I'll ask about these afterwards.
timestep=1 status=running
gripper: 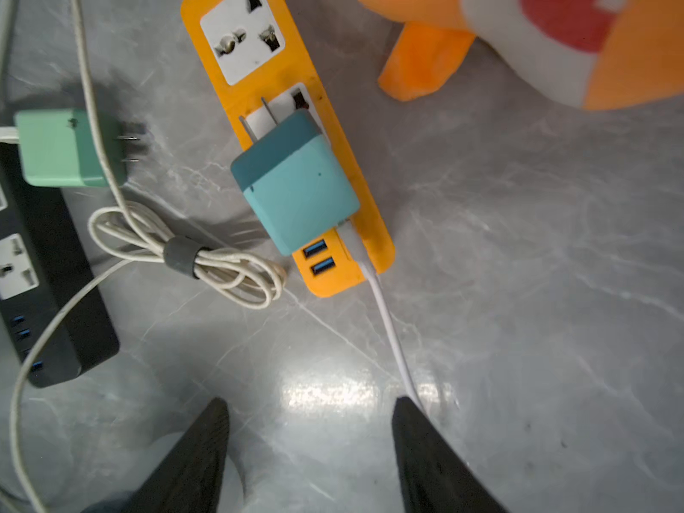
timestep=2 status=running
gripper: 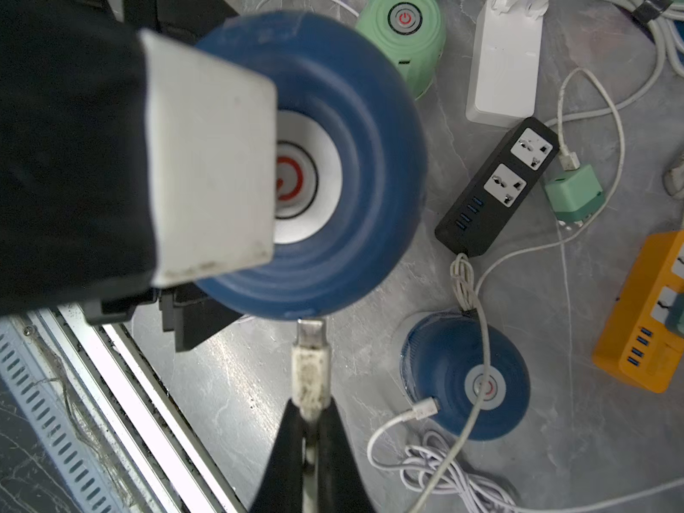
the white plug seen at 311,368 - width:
0.4 in
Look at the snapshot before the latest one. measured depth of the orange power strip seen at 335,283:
5.9 in
